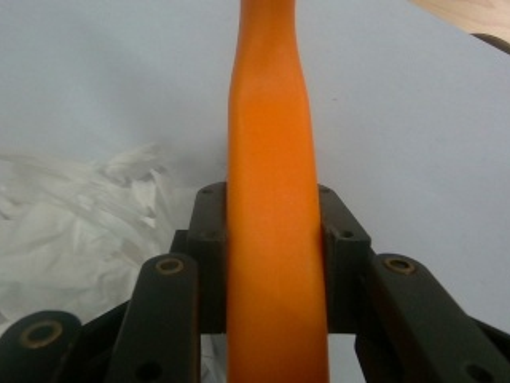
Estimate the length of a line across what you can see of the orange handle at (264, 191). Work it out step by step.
Real size ~ 2.2 cm
Opposite edges: (228, 193), (316, 190)
Size in the image = sqrt((316 - 228)**2 + (193 - 190)**2) = 88 px
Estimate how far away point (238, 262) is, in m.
0.080
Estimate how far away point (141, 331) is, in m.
0.054
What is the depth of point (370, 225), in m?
0.161
